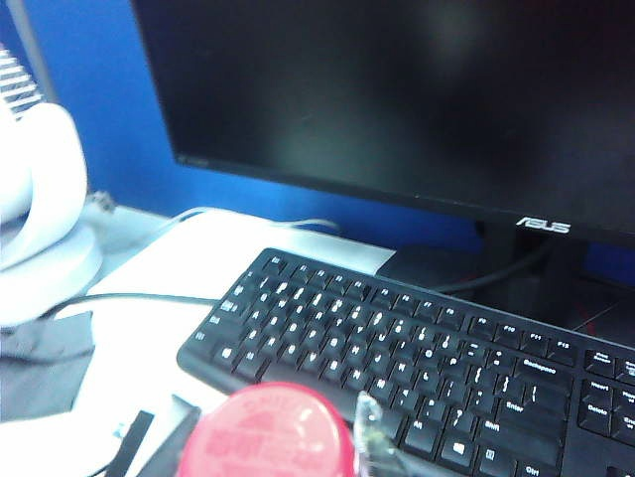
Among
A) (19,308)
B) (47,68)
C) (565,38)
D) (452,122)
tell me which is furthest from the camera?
(47,68)

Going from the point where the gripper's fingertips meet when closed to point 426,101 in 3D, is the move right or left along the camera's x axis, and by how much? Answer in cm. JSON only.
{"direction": "right", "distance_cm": 7.2}

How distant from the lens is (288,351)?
0.360 m

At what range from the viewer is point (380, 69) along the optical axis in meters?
0.280

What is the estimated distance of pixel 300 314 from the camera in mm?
386

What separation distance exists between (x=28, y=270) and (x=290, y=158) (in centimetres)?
33.9

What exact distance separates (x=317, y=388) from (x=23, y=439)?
0.715 feet

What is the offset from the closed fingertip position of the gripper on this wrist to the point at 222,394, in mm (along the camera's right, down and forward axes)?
(-70, 86, 259)

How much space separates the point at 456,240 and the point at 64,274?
1.391 ft

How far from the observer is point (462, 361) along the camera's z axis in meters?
0.336

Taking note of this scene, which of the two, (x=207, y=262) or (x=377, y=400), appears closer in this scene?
(x=377, y=400)

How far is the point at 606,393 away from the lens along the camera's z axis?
307 mm

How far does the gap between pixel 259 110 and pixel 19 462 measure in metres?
0.301

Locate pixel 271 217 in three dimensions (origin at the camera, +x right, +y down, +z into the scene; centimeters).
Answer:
(-6.6, -2.5, 57.3)

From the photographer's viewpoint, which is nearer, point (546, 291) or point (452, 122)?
point (452, 122)

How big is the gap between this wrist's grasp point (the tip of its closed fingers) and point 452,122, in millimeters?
231

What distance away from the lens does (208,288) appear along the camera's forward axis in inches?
18.19

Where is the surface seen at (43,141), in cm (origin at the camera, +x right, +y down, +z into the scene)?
(-26.7, -9.1, 43.2)

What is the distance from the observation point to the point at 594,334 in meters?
0.363

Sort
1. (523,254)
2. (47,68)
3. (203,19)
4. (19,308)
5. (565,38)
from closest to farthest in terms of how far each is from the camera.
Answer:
(565,38)
(203,19)
(523,254)
(19,308)
(47,68)

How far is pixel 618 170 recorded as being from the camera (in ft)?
0.836

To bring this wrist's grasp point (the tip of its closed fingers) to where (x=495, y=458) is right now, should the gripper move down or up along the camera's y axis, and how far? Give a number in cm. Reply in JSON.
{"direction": "down", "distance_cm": 10.2}

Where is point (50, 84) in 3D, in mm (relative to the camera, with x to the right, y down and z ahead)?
(-375, -208, 621)

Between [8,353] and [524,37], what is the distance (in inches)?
17.16

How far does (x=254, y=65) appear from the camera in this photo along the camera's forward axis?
12.46 inches

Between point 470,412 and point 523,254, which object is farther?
point 523,254

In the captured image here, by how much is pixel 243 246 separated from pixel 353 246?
0.418ft
